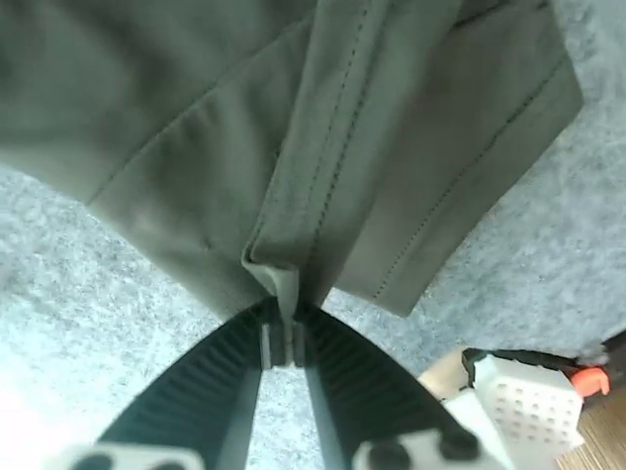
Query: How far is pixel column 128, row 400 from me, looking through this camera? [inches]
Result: 8.8 inches
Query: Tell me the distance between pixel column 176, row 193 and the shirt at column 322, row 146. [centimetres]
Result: 5.2 centimetres
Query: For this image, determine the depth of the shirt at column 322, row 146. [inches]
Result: 5.4 inches
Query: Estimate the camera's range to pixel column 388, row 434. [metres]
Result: 0.082 metres
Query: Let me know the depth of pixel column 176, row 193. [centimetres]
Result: 14.9 centimetres
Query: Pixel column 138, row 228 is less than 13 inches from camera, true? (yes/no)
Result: Yes
